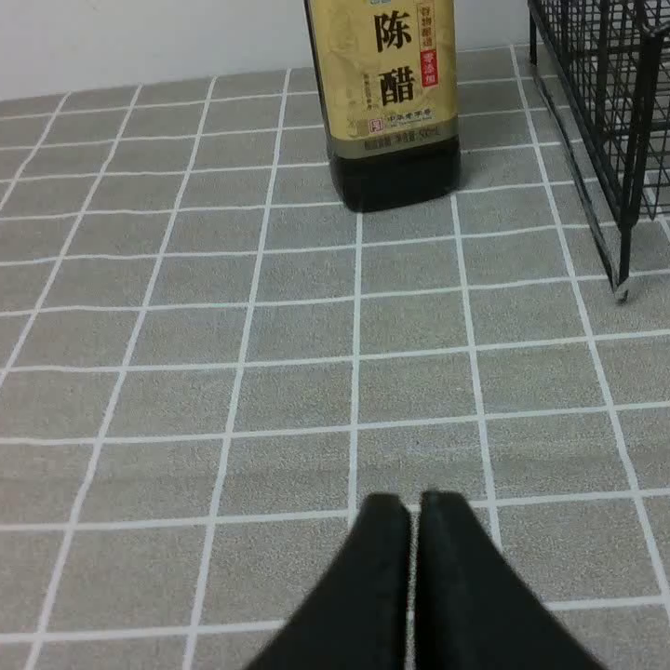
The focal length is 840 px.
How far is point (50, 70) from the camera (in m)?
0.542
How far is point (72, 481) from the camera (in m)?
0.303
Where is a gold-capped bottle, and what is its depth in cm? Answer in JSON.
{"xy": [384, 43], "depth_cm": 35.6}
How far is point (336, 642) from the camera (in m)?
0.076
